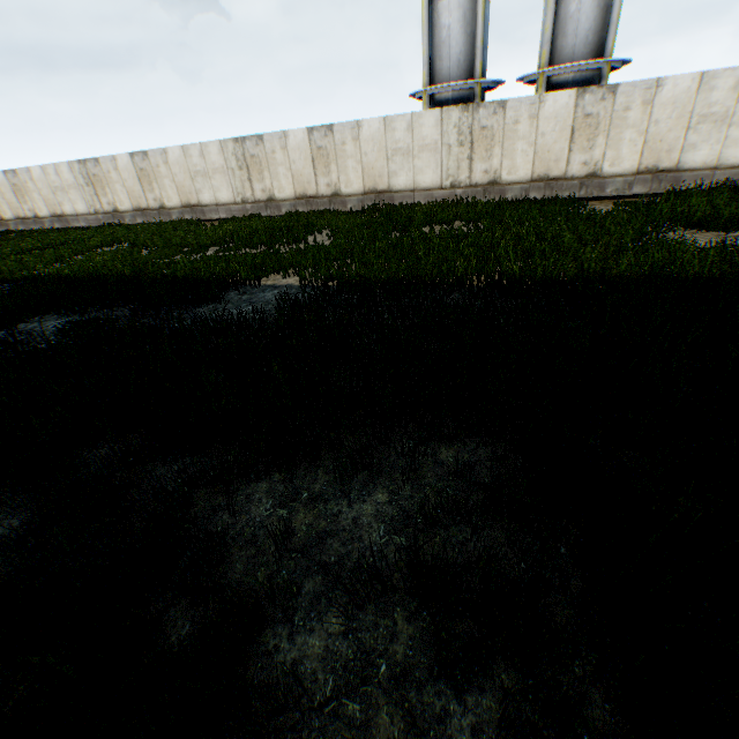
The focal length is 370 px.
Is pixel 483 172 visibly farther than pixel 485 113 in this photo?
Yes

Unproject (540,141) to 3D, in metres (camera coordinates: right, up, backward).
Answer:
(6.73, 8.95, -14.50)

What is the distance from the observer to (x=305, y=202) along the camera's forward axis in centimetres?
1866

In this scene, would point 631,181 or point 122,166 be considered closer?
point 631,181

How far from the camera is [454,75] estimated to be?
1914cm

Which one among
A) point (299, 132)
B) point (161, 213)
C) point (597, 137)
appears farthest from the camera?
point (161, 213)

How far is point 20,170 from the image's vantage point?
23438mm

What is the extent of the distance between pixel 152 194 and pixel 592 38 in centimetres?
2370

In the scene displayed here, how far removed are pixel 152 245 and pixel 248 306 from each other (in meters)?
9.04

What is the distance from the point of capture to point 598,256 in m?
7.05

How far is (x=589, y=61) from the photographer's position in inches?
655

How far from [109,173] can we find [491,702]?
2835 centimetres

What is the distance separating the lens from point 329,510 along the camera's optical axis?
303 cm

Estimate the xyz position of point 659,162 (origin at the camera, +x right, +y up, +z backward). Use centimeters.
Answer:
(1078, 769, -1371)

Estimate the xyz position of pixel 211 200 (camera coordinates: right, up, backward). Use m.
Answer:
(-8.64, 9.28, -20.27)

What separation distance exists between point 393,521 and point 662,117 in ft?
57.8

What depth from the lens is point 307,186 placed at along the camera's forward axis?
18250mm

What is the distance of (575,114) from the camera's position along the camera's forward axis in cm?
1378

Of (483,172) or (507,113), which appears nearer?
(507,113)

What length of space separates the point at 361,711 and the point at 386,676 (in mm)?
197

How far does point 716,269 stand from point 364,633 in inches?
293

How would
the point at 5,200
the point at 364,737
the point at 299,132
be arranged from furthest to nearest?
the point at 5,200 > the point at 299,132 > the point at 364,737

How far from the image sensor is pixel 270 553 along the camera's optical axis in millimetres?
2742
